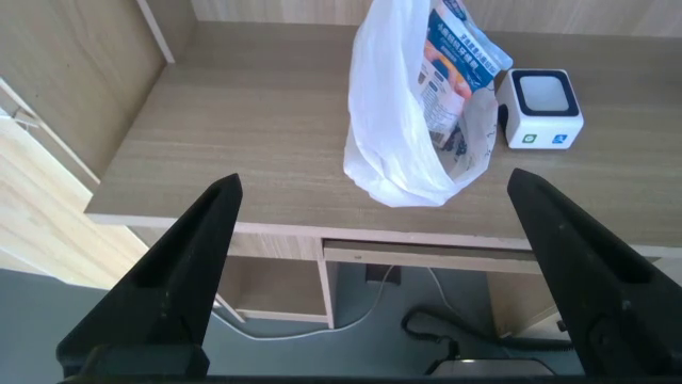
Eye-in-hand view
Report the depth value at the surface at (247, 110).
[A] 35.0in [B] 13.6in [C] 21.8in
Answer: C
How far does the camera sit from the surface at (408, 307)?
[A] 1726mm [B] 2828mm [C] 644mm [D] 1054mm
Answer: D
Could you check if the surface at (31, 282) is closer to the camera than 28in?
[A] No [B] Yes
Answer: A
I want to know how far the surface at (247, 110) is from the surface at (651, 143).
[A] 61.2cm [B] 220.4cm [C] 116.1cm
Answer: A
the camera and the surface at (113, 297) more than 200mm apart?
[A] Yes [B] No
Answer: B
